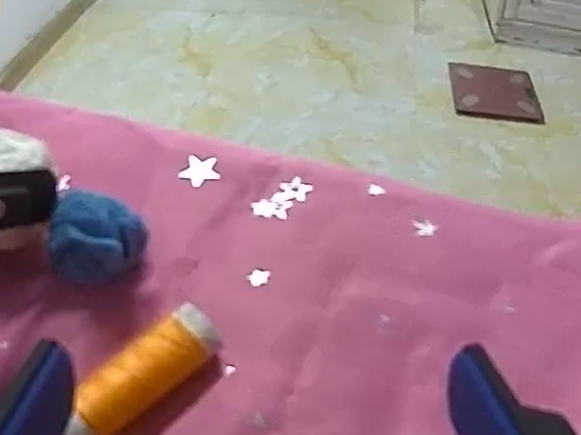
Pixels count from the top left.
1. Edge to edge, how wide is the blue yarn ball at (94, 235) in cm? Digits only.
3.3
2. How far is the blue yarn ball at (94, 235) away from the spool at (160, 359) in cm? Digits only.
4.8
